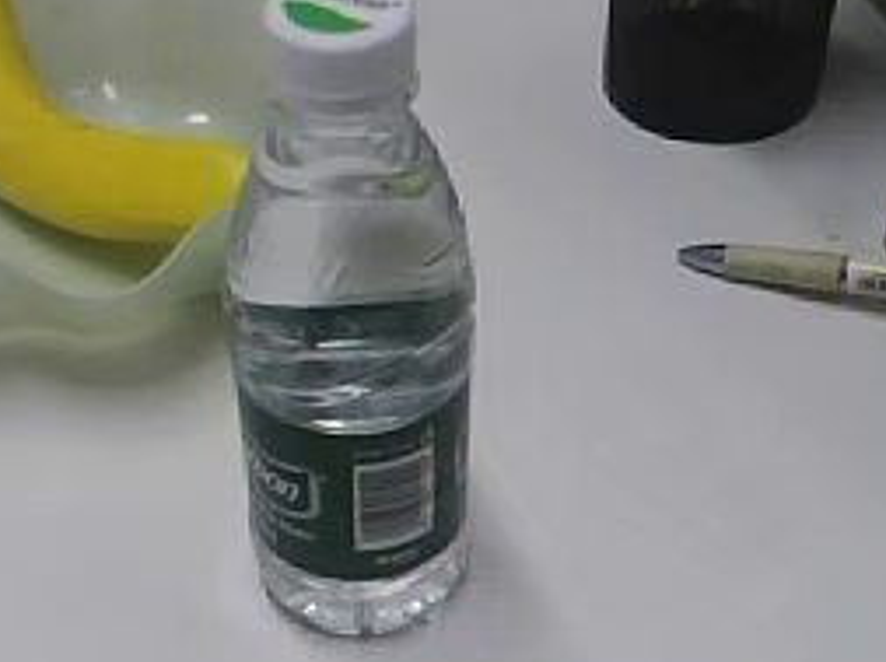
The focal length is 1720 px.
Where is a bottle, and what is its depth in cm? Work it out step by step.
Pixel: (351, 267)
Edge pixels: (229, 304), (471, 304)
Size in the image = 471 − 229 = 242 px
Real size ≈ 5.5 cm
Distance = focal length × real size ÷ size in the image = 1720 × 5.5 ÷ 242 = 39.1 cm
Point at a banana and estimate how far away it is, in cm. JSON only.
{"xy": [110, 183], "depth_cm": 53.7}
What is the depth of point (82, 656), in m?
0.45
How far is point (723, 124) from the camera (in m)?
0.60
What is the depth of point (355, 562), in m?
0.43
